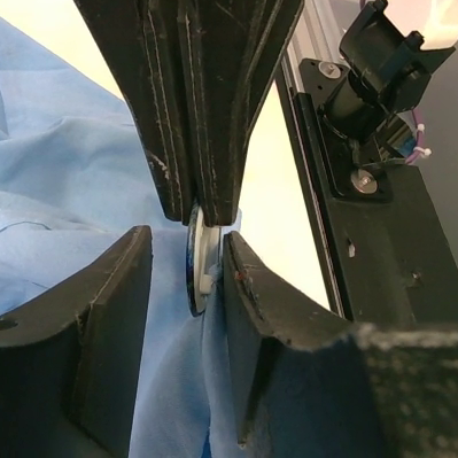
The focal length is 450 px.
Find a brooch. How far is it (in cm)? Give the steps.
Position in the image: (200, 265)
Endpoints: (200, 314), (205, 224)
Size in pixels = √((205 − 200)² + (314 − 224)²) = 90 px
Real size ≈ 2.9 cm
Depth = focal length × real size ÷ size in pixels = 450 × 2.9 ÷ 90 = 14.5 cm
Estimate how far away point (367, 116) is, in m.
0.460
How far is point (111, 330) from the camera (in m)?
0.086
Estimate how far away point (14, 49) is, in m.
0.432
